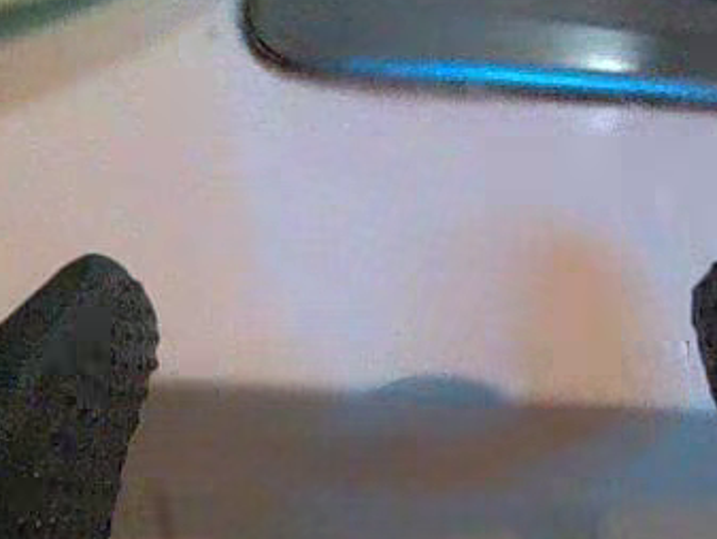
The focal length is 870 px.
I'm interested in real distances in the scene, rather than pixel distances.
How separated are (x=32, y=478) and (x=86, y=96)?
0.317 ft

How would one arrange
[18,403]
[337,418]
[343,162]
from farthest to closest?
[343,162]
[337,418]
[18,403]

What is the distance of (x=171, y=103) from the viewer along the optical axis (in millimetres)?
155

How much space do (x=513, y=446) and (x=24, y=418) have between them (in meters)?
0.08

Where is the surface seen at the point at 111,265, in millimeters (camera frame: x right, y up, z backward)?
(-29, 1, -100)

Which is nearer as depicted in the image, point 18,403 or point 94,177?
point 18,403

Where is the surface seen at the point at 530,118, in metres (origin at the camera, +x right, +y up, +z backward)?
(0.032, 0.029, -0.162)

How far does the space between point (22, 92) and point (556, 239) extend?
0.320 ft

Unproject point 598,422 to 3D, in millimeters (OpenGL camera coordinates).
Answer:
(37, -23, -132)

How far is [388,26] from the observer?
173 millimetres

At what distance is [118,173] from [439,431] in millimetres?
68

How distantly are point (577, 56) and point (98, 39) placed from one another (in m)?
0.09

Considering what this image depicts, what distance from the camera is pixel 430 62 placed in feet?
0.55

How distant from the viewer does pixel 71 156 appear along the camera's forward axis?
0.14 meters

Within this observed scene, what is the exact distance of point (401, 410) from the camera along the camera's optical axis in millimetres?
130

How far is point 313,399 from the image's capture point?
0.421 ft

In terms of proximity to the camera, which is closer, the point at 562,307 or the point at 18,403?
the point at 18,403

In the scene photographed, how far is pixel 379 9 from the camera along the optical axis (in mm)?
176

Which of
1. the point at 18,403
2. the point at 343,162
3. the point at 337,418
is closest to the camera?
the point at 18,403

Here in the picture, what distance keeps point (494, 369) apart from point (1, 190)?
0.276 feet

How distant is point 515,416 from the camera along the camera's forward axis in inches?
5.16

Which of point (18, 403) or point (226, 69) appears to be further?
point (226, 69)

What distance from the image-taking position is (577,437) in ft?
0.44
